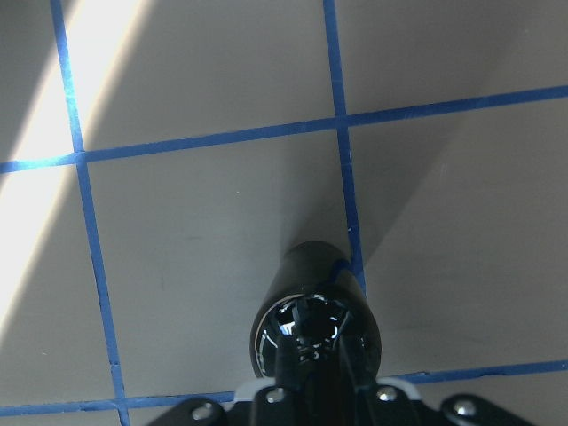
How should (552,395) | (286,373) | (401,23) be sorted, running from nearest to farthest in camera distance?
(286,373), (401,23), (552,395)

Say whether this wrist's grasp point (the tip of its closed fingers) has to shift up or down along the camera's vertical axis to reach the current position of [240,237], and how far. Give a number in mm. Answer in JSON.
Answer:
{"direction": "up", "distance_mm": 36}

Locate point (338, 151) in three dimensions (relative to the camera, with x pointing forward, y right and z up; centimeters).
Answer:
(35.8, 4.4, 5.3)

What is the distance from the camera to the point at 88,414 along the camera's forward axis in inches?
15.77

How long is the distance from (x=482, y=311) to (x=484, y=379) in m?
0.063

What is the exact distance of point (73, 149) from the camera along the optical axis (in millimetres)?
374

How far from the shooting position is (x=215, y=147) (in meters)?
0.365

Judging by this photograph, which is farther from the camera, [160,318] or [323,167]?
[160,318]

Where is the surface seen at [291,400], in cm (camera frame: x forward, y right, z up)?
(11.2, 0.1, -5.1)

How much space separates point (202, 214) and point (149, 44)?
15.6 centimetres

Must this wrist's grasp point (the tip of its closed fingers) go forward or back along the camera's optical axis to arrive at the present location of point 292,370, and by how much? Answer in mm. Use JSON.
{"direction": "back", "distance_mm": 29}

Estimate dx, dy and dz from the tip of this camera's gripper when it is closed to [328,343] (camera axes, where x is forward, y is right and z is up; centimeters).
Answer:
(3.2, 0.7, -0.3)

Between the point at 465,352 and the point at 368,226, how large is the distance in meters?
0.144

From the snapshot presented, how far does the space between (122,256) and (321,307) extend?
23.9cm

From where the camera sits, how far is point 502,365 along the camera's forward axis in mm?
368

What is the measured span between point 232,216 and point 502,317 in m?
0.256

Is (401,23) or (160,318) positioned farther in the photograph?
(160,318)

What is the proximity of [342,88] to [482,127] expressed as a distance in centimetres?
12.3

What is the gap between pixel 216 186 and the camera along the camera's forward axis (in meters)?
0.369

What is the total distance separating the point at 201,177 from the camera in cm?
36.9

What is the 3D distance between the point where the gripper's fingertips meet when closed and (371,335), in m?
0.065

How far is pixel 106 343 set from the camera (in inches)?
15.41

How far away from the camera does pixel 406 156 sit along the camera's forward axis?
0.355m

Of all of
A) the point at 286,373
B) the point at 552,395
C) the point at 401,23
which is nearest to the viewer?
the point at 286,373

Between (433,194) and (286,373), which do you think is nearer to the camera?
(286,373)

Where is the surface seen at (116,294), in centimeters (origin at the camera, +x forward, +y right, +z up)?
(38.5, -16.1, -7.7)

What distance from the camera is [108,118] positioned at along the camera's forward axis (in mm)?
369
